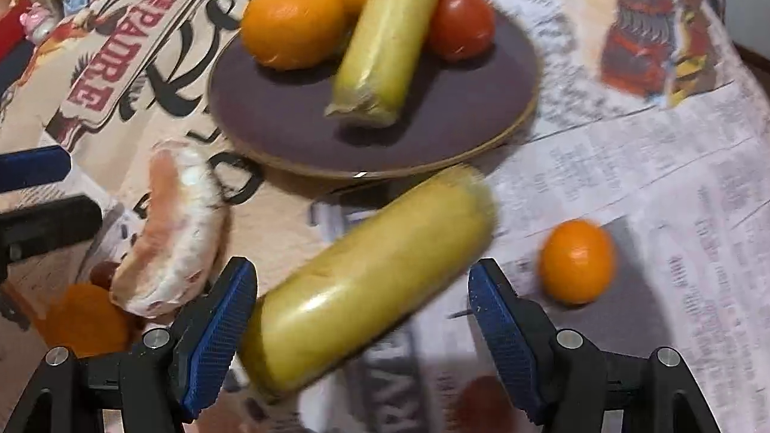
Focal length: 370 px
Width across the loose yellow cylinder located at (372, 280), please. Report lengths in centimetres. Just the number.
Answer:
3.8
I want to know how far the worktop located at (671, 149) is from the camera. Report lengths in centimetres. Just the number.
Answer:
15.3
